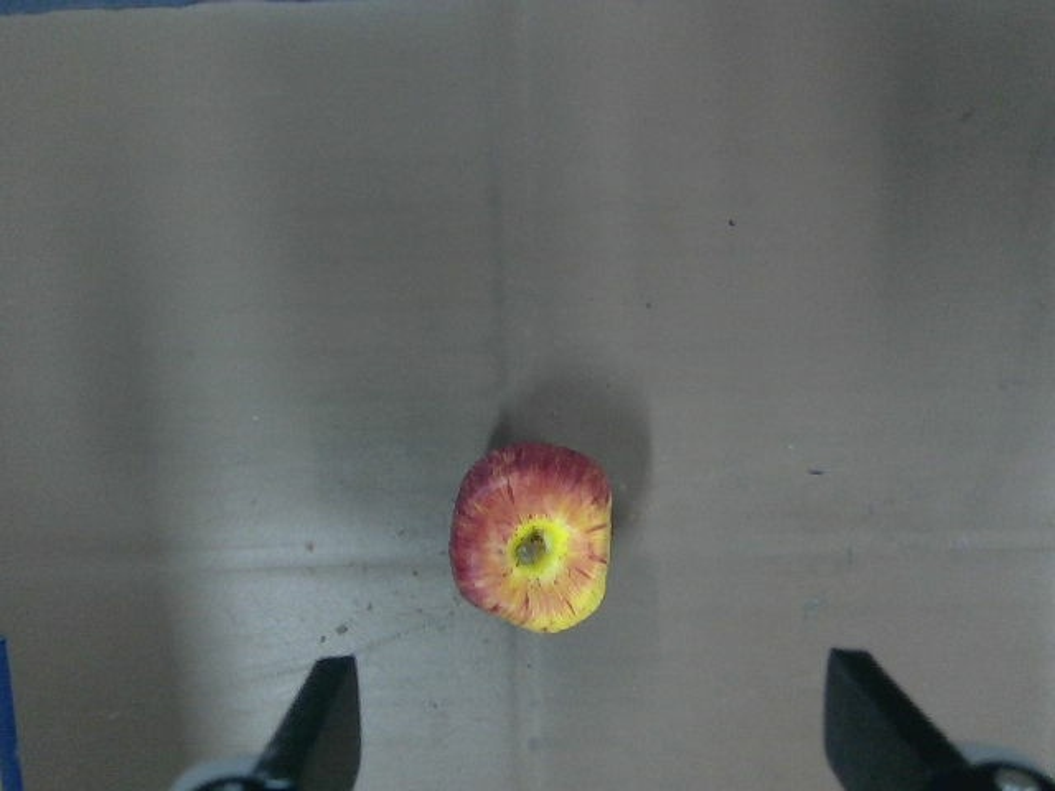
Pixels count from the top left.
How wide does the hand have to open to take the apple at column 533, row 506? Answer in a sentence.
=> The width across the apple at column 533, row 506 works out to 5.7 cm.
